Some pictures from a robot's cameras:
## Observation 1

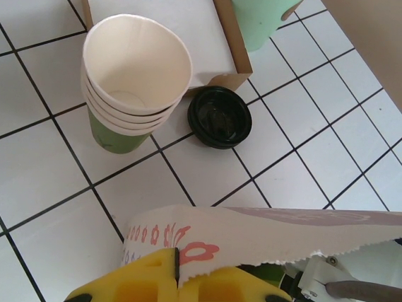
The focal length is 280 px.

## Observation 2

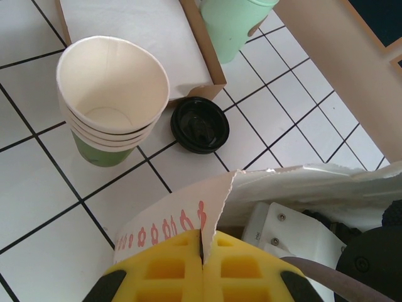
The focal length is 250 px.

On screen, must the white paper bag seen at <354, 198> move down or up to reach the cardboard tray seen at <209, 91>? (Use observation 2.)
up
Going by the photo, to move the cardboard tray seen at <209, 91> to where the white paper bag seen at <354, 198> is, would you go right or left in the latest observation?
right
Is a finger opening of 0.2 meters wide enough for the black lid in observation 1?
yes
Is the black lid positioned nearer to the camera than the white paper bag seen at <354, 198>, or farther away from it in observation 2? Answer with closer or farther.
farther
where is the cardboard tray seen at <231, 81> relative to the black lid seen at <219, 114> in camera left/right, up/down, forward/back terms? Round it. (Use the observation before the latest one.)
right: 0.02 meters; up: 0.05 meters; back: 0.00 meters
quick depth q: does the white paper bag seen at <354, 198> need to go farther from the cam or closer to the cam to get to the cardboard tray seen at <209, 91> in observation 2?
farther
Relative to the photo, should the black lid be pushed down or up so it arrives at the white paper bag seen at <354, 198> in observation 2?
down
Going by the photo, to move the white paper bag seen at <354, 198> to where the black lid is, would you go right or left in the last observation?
left
